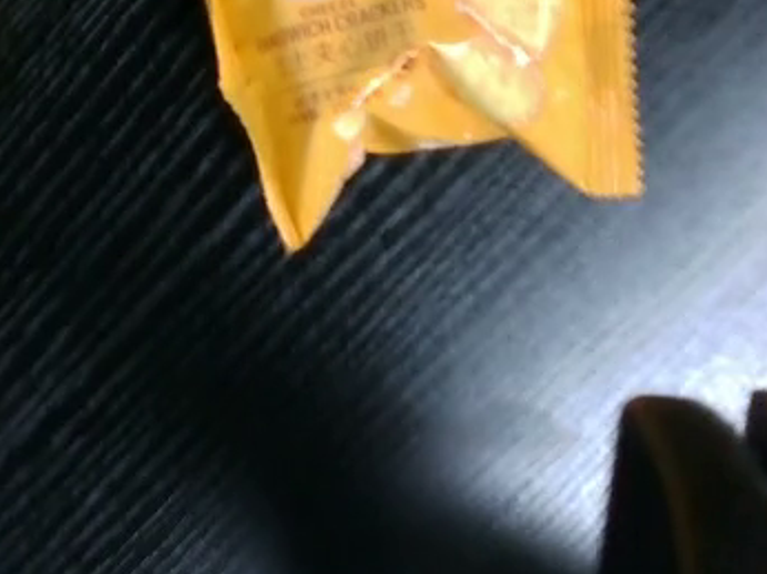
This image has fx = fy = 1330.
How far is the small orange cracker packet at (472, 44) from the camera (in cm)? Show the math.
True span ≈ 8.1 cm
Edge pixels: (225, 95), (631, 13)
Apparent span = √((631 − 225)² + (95 − 13)²) = 414 px
Depth = focal length × true span ÷ apparent span = 1330 × 8.1 ÷ 414 = 26.0 cm
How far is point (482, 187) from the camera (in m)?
0.291
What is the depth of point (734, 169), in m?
0.288
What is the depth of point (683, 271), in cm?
29.4
